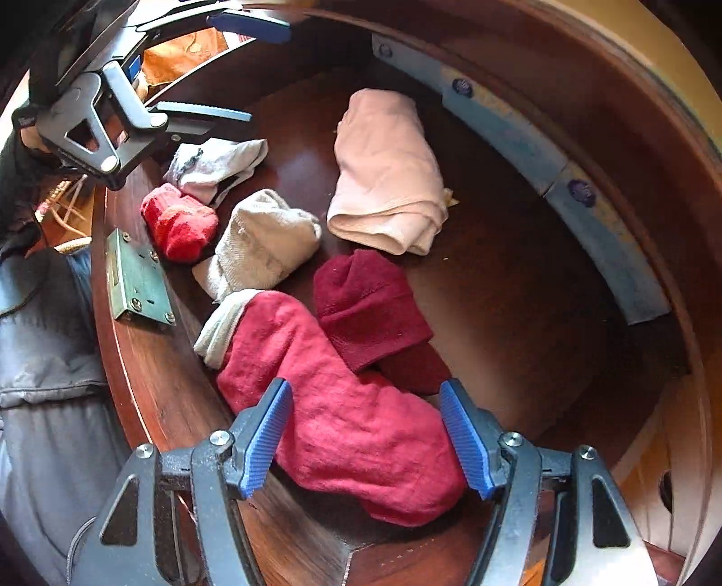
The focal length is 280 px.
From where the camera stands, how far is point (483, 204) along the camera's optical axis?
172 mm

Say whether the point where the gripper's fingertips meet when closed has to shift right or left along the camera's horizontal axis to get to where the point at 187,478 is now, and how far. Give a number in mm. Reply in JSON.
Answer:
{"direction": "left", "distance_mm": 52}

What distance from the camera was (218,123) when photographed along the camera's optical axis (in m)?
0.116

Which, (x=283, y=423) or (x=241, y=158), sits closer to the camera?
(x=283, y=423)

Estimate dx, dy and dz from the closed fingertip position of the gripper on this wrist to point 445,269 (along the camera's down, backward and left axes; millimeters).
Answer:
(-63, -35, -48)

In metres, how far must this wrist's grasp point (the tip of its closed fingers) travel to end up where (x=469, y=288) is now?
0.086

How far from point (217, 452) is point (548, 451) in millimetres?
102

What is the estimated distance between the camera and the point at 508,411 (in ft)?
0.466

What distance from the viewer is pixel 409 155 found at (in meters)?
0.164

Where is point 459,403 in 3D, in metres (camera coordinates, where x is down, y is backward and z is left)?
(0.034, -0.093, -0.034)

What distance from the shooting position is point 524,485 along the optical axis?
5.1cm

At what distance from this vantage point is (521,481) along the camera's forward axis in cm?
5.3

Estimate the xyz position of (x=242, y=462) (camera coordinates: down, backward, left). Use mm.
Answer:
(42, -63, 34)

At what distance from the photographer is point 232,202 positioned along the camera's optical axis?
0.184 m

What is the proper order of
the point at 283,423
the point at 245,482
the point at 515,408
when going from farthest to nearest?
the point at 515,408 → the point at 283,423 → the point at 245,482

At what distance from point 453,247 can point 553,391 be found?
0.115m

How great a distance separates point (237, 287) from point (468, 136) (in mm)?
216

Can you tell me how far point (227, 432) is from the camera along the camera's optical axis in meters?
0.071

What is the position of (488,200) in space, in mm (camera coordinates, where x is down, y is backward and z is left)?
(-80, -172, -88)

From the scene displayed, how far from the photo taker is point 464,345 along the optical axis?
153 mm

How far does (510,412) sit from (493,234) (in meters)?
0.115

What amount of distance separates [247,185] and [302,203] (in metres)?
0.056

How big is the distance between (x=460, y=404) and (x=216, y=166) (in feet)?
0.727

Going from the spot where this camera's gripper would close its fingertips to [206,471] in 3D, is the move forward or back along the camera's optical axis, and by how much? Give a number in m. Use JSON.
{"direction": "back", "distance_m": 0.075}

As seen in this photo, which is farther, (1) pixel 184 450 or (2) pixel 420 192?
(2) pixel 420 192

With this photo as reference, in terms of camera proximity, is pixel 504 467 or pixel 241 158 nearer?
pixel 504 467

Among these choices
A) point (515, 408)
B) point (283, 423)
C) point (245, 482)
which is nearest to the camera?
point (245, 482)
